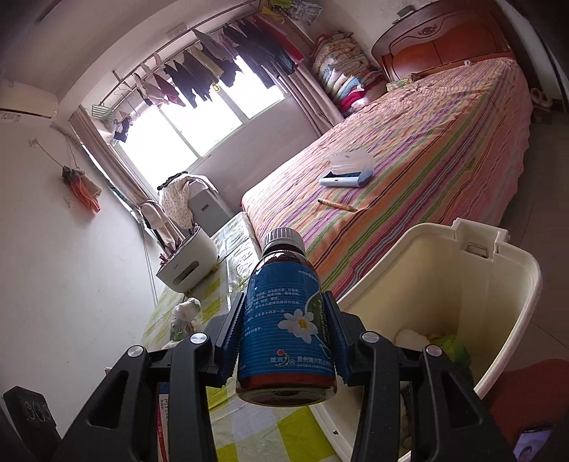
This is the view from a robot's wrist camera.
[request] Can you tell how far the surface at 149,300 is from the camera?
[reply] Roughly 1.10m.
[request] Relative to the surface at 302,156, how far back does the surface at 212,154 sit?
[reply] Something like 1.32m.
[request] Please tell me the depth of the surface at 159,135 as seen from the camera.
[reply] Roughly 2.27m from the viewpoint.
